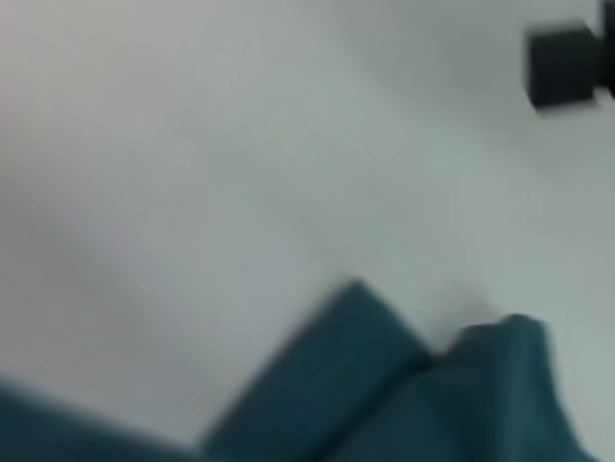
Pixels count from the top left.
<question>Distance from camera to the surface at <363, 438>: does it exceed 30 cm?</question>
<answer>yes</answer>
<question>For this photo, is the surface at <361, 374> or the surface at <397, 120> closer to the camera?</question>
<answer>surface at <361, 374></answer>
<question>The surface at <58, 47> — depth in cm?</question>
<answer>45.6</answer>
